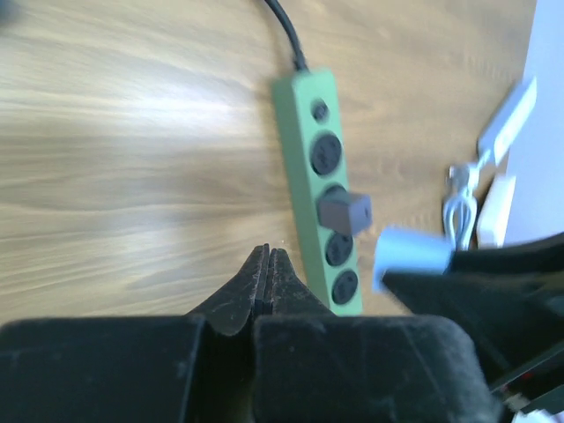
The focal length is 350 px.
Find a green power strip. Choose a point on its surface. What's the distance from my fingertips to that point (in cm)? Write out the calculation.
Where the fingertips would meet: at (270, 254), depth ≈ 14.9 cm
Green power strip: at (306, 100), depth ≈ 26.3 cm
Forward = object depth − fingertip depth = 26.3 − 14.9 = 11.4 cm
Right of the fingertips ≈ 2.2 cm
Down from the fingertips ≈ -10.5 cm
Total distance = √(forward² + right² + down²) = √(11.4² + 2.2² + (-10.5)²) = 15.7 cm
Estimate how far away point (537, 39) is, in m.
0.606
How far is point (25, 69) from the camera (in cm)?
17.6
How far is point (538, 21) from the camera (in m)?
0.603
